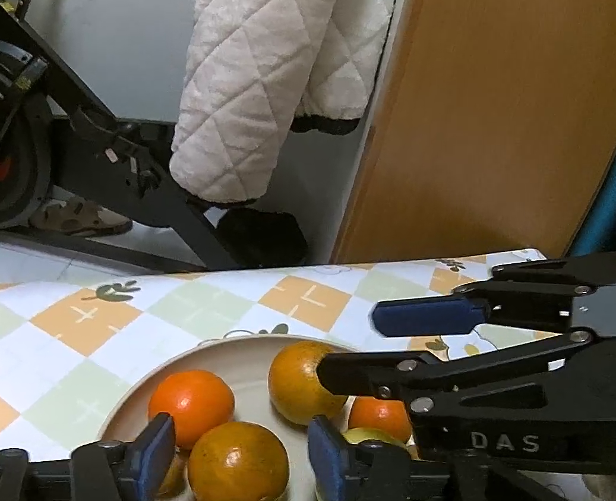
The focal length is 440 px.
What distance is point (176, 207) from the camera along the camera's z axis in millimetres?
925

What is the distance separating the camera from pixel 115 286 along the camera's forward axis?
298 millimetres

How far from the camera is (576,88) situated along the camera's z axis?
441 mm

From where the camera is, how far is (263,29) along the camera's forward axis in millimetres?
548

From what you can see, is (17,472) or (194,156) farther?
(194,156)

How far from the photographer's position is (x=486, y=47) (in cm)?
43.5

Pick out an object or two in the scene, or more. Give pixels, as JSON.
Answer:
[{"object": "dark orange", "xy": [238, 465]}]

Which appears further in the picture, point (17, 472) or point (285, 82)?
point (285, 82)

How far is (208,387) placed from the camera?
0.195 m

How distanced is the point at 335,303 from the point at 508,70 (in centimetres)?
34.7

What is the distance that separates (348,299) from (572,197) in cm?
38.7

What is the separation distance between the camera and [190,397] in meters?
0.188

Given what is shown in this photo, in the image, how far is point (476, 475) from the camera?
8.2 cm

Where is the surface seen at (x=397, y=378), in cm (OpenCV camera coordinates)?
(3.4, 4.5, 15.6)

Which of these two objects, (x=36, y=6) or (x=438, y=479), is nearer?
(x=438, y=479)

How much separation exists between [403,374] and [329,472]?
0.056 metres

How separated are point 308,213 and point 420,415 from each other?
109.4 centimetres

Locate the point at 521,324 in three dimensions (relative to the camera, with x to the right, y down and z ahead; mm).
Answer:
(99, 30, 186)
